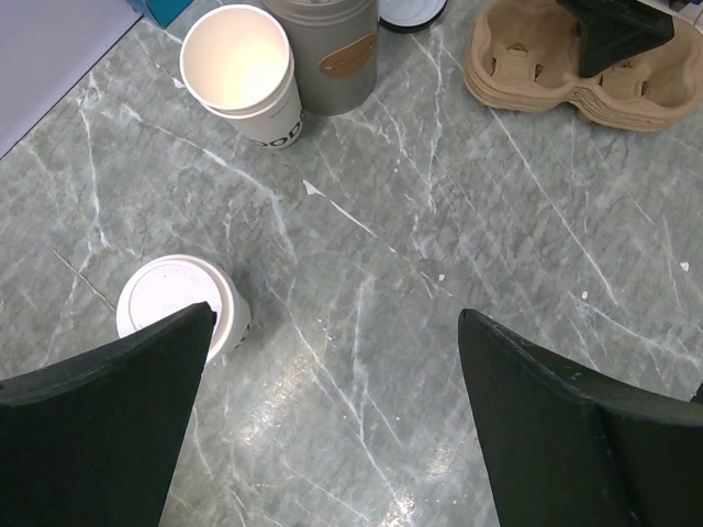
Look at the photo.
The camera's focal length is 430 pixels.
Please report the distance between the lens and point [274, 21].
13.1 inches
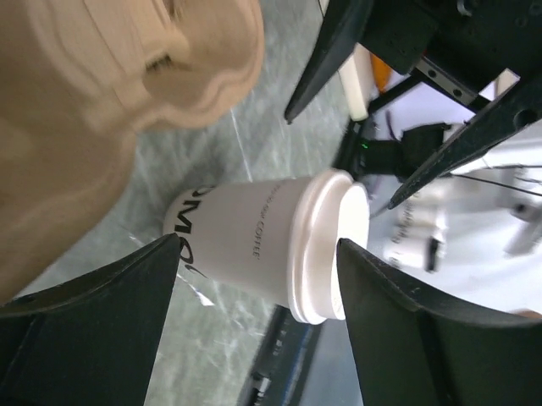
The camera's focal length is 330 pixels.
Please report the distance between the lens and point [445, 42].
7.8 inches
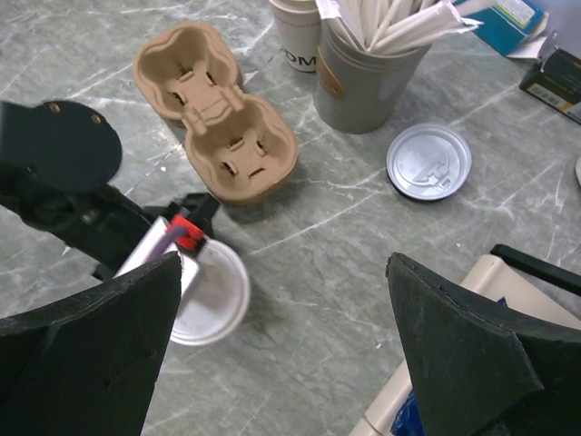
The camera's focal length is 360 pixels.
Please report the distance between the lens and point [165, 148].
17.4 inches
